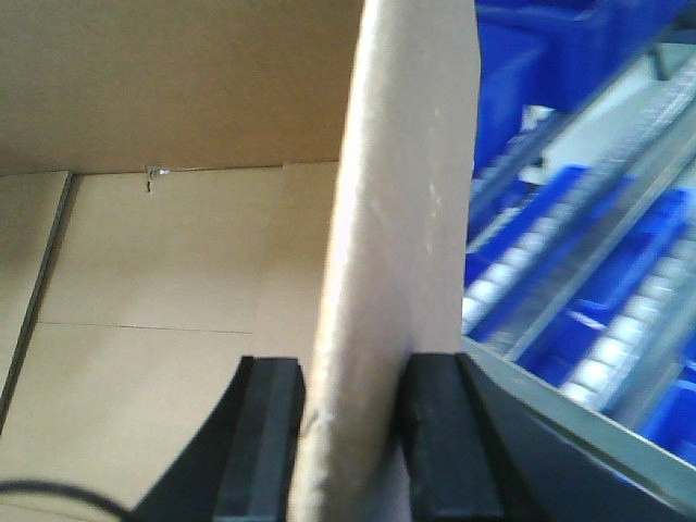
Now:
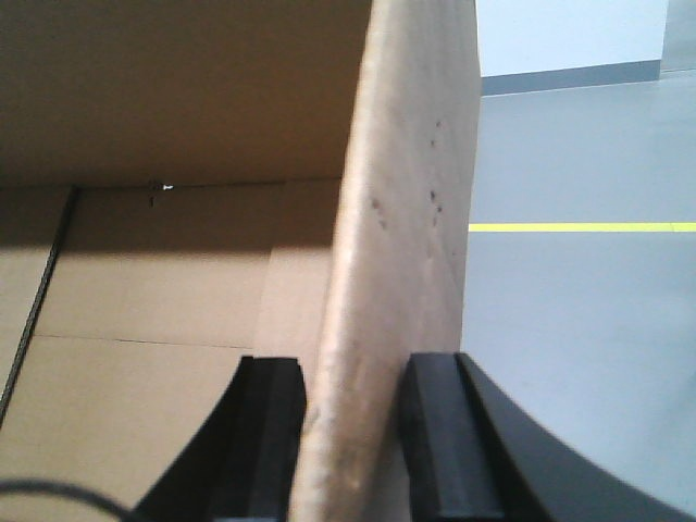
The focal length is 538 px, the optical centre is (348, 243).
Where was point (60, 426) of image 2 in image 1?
[60, 427]
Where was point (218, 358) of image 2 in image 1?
[218, 359]
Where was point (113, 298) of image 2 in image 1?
[114, 299]
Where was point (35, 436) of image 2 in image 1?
[35, 437]
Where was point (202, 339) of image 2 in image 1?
[203, 340]
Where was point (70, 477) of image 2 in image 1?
[70, 478]
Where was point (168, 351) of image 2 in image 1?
[168, 352]
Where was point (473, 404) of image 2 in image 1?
on the gripper
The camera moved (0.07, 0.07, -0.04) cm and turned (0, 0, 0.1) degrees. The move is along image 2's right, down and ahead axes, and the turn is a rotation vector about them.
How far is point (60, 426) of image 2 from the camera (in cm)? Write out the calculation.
Same point in image 1: (60, 427)
Lens distortion: small
Without the rotation = (60, 427) rotated by (0, 0, -0.1) degrees = (60, 428)
Parallax in y = 428 - 426 = 2 px, too small to triangulate
Estimated depth ≈ 35.9 cm
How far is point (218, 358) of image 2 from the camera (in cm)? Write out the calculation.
Same point in image 1: (218, 359)
Lens distortion: small
Without the rotation = (218, 359) rotated by (0, 0, -0.1) degrees = (218, 359)
Parallax in y = 359 - 358 = 1 px, too small to triangulate
Estimated depth ≈ 34.2 cm
